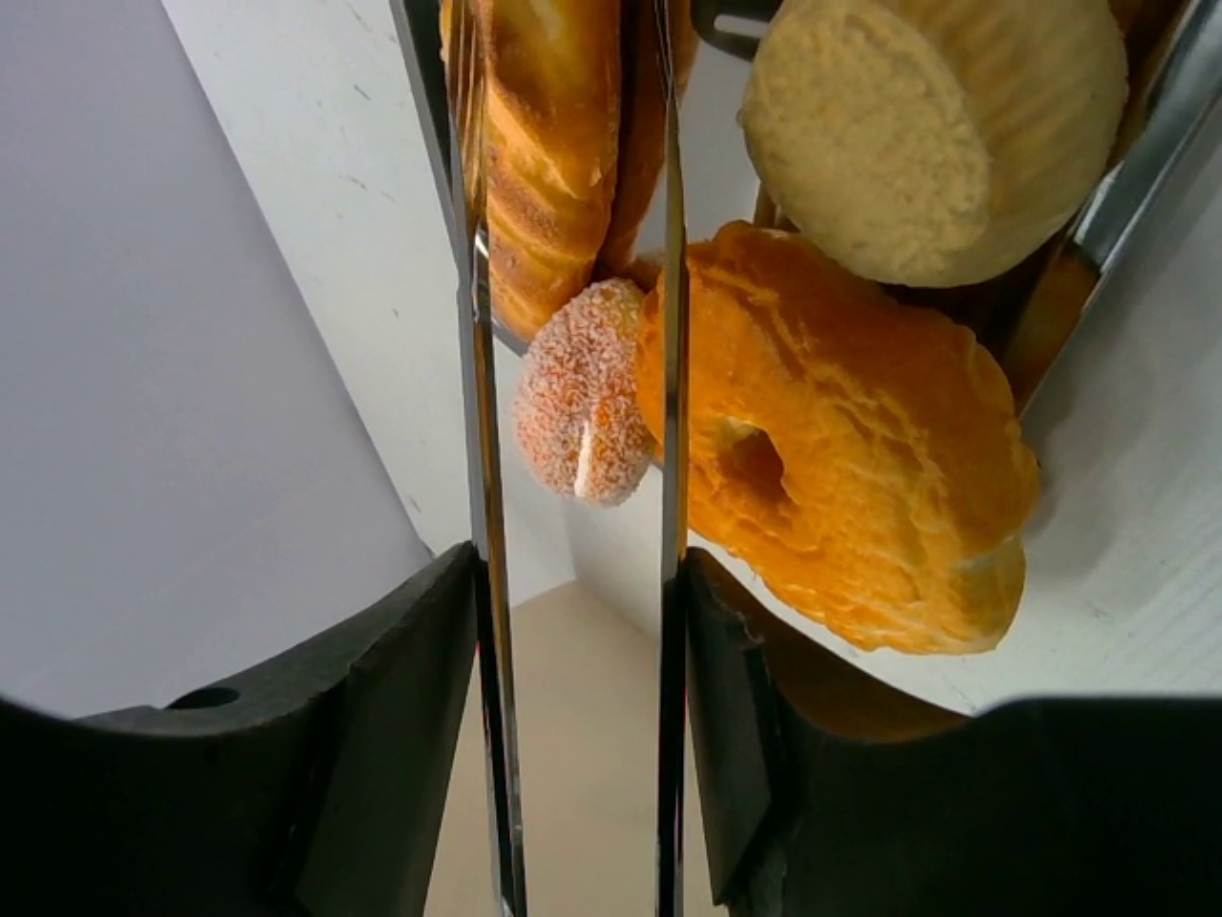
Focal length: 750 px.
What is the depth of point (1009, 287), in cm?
16.6
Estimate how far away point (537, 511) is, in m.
0.568
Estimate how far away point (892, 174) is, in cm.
13.6
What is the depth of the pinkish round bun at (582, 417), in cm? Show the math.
Actual size ~ 8.2 cm
Opposite edges: (576, 297), (587, 501)
Size in pixels = sqrt((587 - 576)**2 + (501 - 297)**2) = 204 px
Distance = focal length * actual size / size in pixels = 750 * 8.2 / 204 = 30.1 cm
